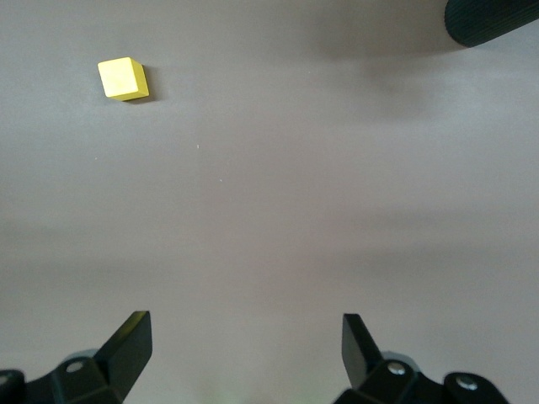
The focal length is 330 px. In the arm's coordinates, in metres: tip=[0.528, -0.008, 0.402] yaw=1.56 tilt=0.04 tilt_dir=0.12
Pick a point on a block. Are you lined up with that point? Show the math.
Block: at (122, 75)
Going straight down, the gripper lands at: (261, 200)
Offset right in the image ≈ -0.198 m
Offset up in the image ≈ 0.197 m
Image right, in the arm's axes = (cos(yaw), sin(yaw)) = (cos(1.56), sin(1.56)) = (0.011, 1.000)
Image up, in the arm's axes = (-sin(yaw), cos(yaw)) = (-1.000, 0.011)
Move = offset right × image right + offset up × image up = -0.198 × (0.011, 1.000) + 0.197 × (-1.000, 0.011) = (-0.199, -0.196) m
Target = tip + move = (0.528, -0.008) + (-0.199, -0.196) = (0.329, -0.204) m
Distance to move = √((-0.199)² + (-0.196)²) = 0.279 m
Lined up (within 0.02 m)? 0.279 ≥ 0.02, so no
